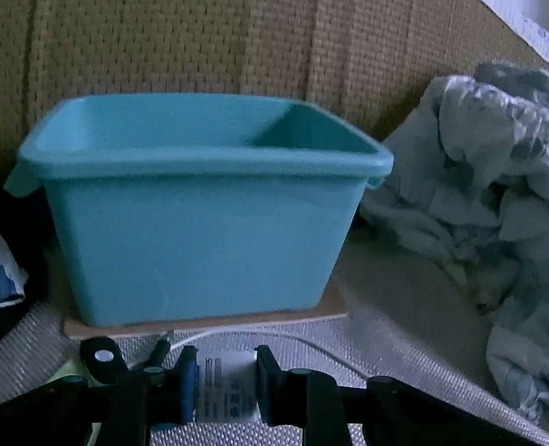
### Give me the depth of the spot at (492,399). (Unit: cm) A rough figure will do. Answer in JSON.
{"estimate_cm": 25}

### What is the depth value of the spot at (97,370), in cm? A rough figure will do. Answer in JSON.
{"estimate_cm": 22}

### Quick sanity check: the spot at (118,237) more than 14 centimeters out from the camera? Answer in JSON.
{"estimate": true}

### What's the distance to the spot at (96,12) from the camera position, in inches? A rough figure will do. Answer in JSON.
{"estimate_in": 13}

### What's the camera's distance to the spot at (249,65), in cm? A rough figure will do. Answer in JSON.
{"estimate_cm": 42}

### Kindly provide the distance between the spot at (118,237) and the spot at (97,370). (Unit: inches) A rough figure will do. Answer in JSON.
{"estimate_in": 4}

